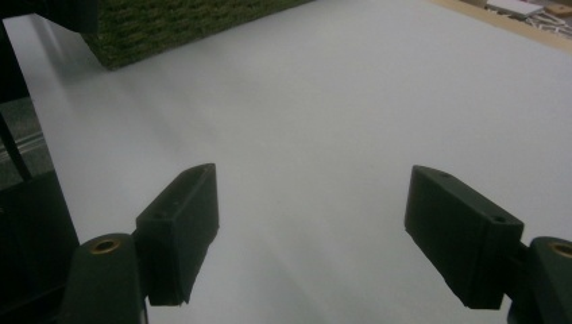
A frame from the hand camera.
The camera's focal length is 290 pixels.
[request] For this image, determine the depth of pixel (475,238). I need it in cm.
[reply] Depth: 7.0cm.
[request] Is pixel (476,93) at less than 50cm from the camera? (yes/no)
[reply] yes
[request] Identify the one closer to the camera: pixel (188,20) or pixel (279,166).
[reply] Pixel (279,166), I think.
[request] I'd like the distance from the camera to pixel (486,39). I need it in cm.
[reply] I'd estimate 34.6cm.
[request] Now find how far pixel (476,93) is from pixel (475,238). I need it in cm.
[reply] About 26.5cm, straight-line.
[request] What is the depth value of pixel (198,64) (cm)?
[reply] About 31.2cm from the camera.
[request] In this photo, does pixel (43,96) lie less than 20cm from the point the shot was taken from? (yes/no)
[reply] no
